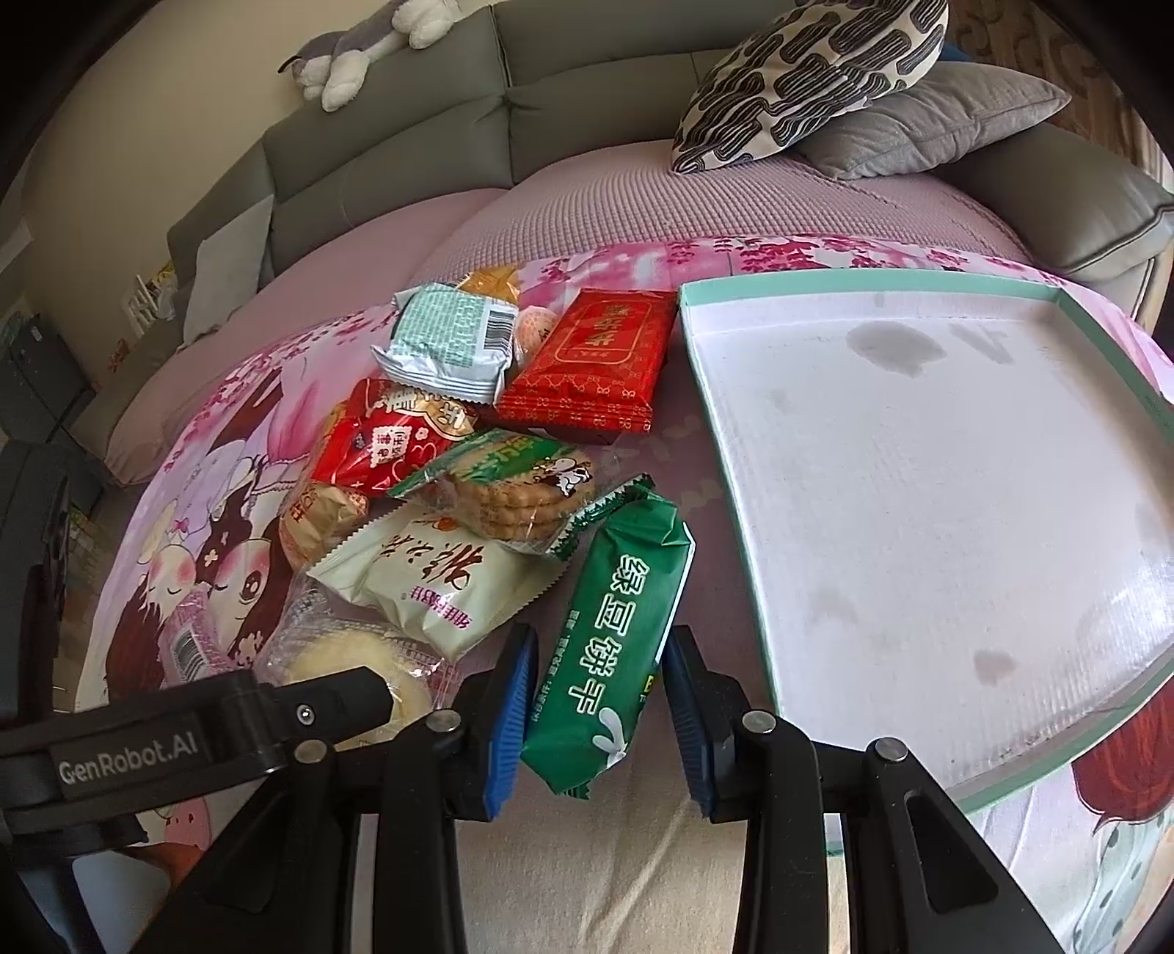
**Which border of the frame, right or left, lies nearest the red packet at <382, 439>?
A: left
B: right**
A: left

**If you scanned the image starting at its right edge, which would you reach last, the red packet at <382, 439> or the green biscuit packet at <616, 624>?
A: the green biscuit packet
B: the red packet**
B: the red packet

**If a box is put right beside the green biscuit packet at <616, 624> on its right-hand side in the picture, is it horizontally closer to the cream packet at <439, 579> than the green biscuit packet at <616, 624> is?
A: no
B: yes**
A: no

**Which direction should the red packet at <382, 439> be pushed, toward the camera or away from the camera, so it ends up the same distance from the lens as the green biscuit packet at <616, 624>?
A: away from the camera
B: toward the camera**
B: toward the camera

